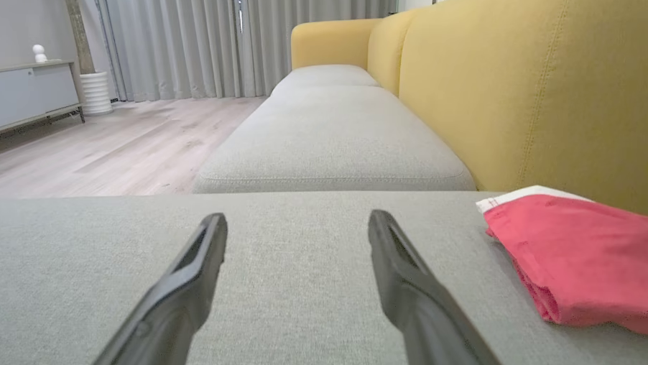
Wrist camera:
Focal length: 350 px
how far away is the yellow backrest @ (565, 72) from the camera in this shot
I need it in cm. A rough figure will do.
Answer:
About 55 centimetres.
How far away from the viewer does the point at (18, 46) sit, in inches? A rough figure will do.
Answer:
Depth: 97 inches.
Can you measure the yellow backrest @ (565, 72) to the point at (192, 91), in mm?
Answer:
My estimate is 3692 millimetres.
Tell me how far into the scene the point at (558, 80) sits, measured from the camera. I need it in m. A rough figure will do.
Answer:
Looks like 0.56 metres.
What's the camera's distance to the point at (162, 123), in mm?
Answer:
That's 2654 millimetres.
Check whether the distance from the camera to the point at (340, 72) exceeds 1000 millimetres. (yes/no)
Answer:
yes
